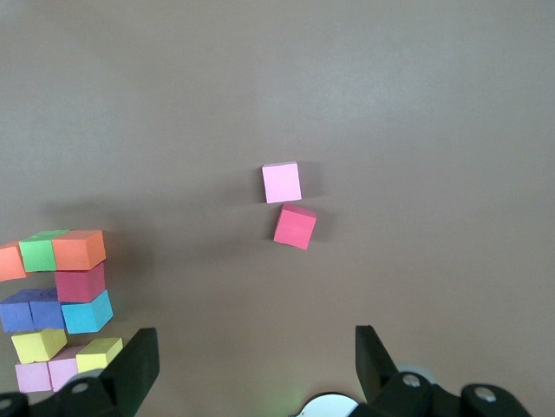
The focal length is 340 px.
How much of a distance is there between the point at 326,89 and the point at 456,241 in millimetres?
375

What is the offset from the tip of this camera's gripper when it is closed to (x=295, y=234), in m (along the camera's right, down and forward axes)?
(0.038, -0.016, 0.421)

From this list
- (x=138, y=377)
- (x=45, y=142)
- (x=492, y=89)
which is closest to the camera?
(x=138, y=377)

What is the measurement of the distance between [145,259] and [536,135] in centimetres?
76.1

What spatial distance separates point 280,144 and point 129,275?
0.40 m

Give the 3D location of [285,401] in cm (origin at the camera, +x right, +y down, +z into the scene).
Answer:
(1.4, 41.8, 72.7)

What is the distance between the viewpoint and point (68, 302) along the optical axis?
2.073 ft

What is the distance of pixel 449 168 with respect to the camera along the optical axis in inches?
23.84

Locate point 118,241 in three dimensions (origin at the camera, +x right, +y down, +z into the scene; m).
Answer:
(-0.318, 0.062, 0.660)

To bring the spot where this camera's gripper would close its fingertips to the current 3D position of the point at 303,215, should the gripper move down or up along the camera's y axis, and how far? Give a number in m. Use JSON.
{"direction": "up", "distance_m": 0.049}

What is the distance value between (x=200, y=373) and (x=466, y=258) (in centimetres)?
59.6

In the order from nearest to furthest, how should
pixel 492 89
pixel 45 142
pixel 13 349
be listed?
1. pixel 492 89
2. pixel 45 142
3. pixel 13 349

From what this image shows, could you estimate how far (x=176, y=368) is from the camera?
719mm

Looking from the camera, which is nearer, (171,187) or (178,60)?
(178,60)

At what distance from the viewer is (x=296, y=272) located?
2.167 ft

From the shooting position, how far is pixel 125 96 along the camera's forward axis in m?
0.60

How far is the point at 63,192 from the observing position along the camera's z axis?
2.106ft

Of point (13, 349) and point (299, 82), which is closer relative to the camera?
point (299, 82)

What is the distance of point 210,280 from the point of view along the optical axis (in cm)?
67.1

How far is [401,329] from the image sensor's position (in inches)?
26.76

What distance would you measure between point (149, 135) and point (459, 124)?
1.823ft

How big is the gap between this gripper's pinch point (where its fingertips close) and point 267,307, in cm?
53.3

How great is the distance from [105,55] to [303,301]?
0.58 m

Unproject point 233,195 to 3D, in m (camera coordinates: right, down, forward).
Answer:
(-0.086, -0.028, 0.631)

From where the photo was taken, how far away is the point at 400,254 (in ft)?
2.11

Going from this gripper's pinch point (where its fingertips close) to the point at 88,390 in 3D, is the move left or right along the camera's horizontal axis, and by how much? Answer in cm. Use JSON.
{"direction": "left", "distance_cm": 4.8}

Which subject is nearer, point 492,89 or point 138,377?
point 138,377
